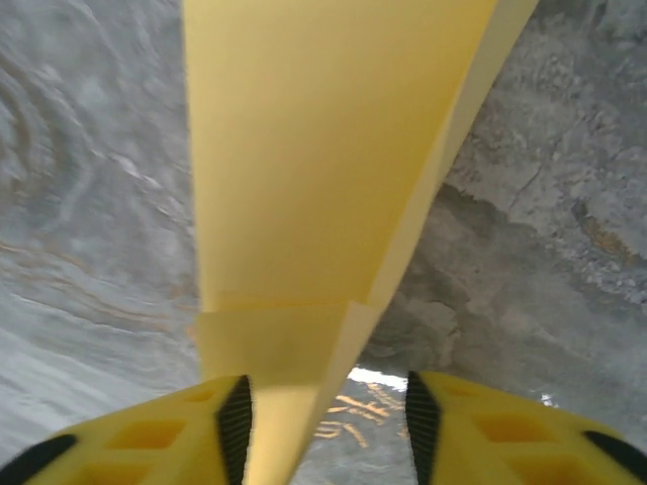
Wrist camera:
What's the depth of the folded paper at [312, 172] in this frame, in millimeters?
93 mm

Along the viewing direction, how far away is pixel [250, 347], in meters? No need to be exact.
0.11 m

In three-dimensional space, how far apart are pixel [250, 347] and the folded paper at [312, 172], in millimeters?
49 mm

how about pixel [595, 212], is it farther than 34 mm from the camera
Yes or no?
yes

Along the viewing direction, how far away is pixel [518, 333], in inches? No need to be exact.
4 in

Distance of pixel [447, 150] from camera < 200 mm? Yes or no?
yes

